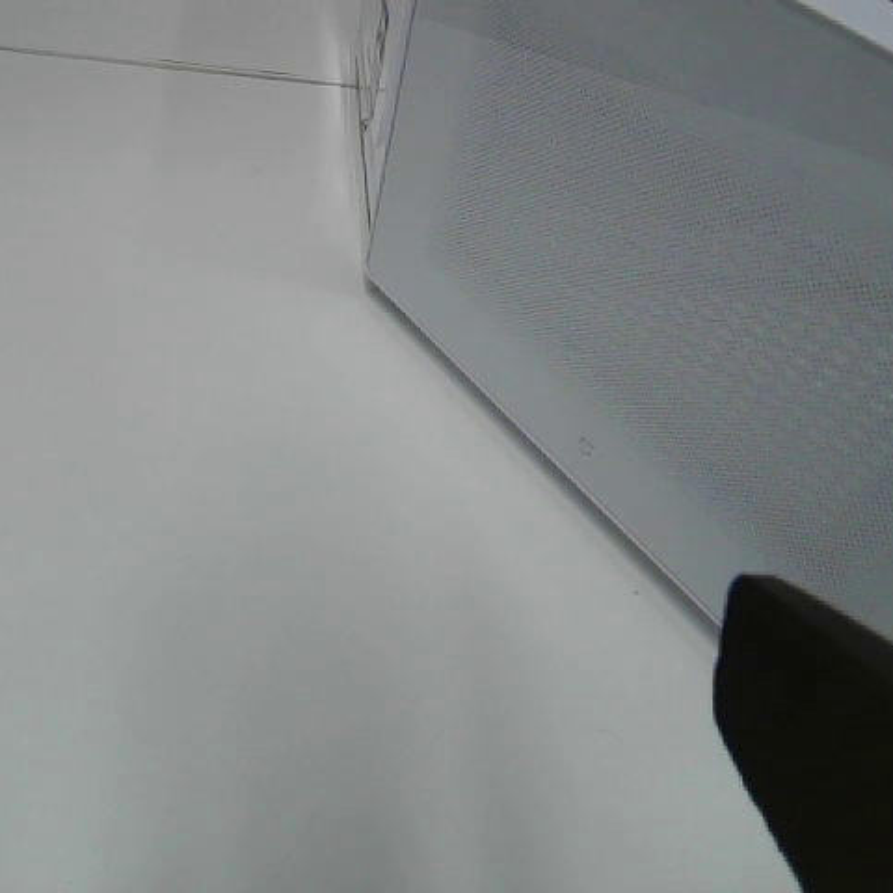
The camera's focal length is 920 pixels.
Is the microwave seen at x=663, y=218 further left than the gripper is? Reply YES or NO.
NO

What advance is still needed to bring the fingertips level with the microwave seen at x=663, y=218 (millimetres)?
Estimated 237 mm.

